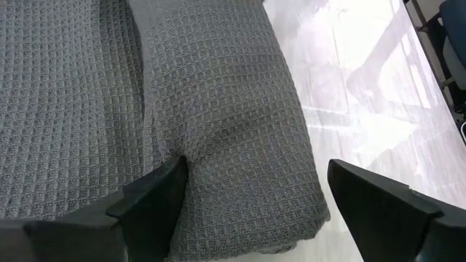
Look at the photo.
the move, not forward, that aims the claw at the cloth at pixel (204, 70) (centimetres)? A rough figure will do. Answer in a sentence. Translate 2 cm left and 5 cm up.
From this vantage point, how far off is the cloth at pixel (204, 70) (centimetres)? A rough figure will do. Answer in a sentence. It's 11 cm away.
